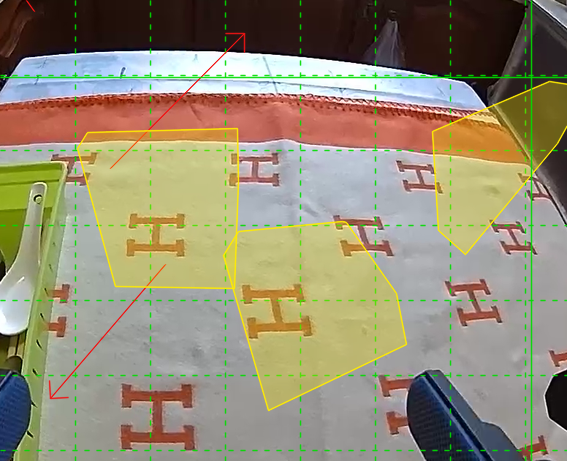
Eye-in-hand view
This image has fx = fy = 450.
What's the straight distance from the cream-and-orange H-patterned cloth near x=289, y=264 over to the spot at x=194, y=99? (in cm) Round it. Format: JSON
{"value_cm": 24}
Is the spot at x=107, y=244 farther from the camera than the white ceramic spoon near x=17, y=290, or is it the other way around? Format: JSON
{"value": "spot at x=107, y=244"}
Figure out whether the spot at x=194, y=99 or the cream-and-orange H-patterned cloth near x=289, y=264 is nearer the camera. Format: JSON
{"value": "cream-and-orange H-patterned cloth near x=289, y=264"}
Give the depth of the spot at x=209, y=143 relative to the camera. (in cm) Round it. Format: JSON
{"value_cm": 43}
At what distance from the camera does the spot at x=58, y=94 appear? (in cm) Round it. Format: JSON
{"value_cm": 46}
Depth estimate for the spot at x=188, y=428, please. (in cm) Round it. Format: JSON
{"value_cm": 25}
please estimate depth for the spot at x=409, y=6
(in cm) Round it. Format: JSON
{"value_cm": 93}
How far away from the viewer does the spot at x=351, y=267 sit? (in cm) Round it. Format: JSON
{"value_cm": 36}
